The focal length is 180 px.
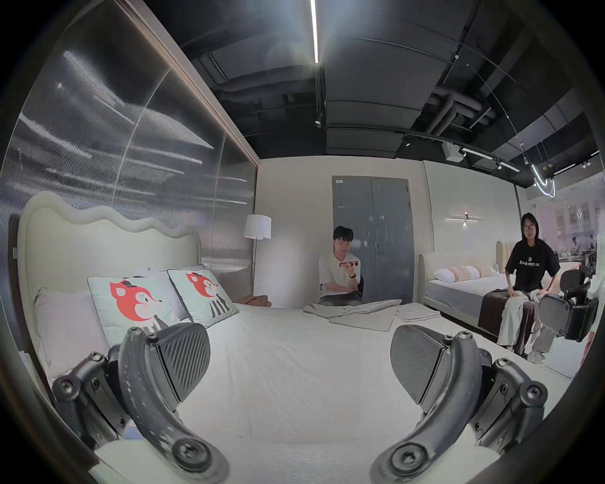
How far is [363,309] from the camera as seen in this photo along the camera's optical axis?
3.831 feet

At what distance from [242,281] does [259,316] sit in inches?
58.58

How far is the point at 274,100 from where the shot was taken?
103.16 inches

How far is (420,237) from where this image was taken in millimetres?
2764

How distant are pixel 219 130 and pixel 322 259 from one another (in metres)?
2.028

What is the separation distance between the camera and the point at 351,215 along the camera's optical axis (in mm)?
2939

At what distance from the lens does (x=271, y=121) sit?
3244 mm

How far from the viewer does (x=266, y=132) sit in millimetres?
3274

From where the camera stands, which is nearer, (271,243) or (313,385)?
(313,385)

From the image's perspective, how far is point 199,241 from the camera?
1533 millimetres

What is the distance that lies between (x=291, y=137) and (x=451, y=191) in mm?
3418

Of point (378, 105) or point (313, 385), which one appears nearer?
point (313, 385)

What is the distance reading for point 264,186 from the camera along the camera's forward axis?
3.149 metres

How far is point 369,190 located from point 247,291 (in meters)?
2.657

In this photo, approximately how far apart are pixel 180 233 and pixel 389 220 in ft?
9.811

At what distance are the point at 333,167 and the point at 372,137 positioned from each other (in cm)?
89.5

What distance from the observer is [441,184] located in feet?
9.044

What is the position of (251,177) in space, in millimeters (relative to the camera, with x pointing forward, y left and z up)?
(3006, 918, 1158)

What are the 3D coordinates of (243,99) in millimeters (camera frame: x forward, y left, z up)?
(2396, 1047, 2518)

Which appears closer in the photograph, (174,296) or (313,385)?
(313,385)

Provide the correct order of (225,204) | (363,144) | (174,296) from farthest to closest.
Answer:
(363,144), (225,204), (174,296)

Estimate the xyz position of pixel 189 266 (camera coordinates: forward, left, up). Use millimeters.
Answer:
(1327, 966, -208)

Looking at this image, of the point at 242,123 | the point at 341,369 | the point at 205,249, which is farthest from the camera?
the point at 242,123
